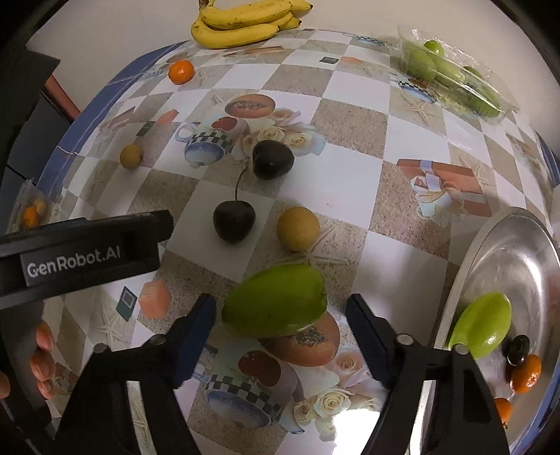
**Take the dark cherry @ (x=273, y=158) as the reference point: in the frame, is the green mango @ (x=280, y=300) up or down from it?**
Down

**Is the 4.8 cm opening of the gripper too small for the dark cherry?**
No

